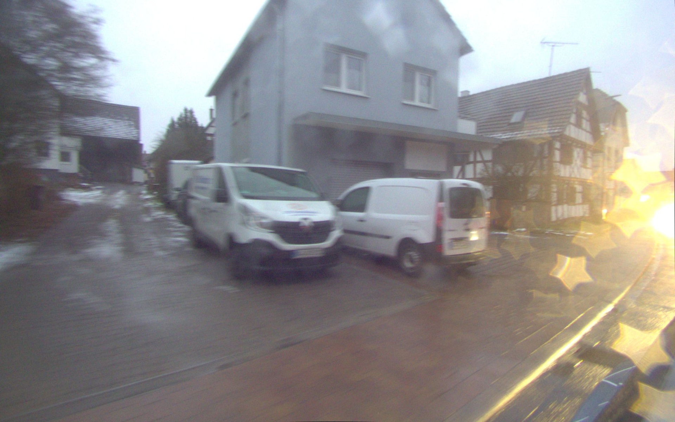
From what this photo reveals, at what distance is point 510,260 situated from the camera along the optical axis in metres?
8.25

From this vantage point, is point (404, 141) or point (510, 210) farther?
point (510, 210)

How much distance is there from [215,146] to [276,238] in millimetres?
15203

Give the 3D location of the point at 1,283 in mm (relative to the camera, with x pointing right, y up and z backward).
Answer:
(-4754, -1058, -5011)

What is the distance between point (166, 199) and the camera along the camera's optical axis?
17547 mm

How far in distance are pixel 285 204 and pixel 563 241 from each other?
37.6 feet

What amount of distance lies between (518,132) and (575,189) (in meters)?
5.30

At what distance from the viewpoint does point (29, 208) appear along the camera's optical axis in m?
12.6

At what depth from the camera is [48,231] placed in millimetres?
9480

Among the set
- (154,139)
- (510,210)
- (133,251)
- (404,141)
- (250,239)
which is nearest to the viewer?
(250,239)

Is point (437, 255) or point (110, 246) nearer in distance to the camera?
point (437, 255)

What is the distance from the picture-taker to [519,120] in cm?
2045

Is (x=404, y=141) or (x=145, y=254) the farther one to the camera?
(x=404, y=141)

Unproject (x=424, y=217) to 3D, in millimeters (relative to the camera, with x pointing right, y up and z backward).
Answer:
(1616, -184, -6166)

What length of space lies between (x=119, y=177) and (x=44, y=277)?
4909cm

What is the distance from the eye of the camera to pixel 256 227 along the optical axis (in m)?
5.36

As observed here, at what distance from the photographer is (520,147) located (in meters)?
18.2

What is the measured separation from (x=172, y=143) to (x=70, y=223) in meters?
13.5

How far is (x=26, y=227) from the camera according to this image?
30.1 ft

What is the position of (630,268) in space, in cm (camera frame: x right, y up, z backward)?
(699, -138, -818)

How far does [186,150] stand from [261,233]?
69.7 ft

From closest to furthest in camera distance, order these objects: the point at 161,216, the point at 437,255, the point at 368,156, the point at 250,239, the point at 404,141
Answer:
1. the point at 250,239
2. the point at 437,255
3. the point at 368,156
4. the point at 404,141
5. the point at 161,216

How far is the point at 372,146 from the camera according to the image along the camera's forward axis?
35.5 feet
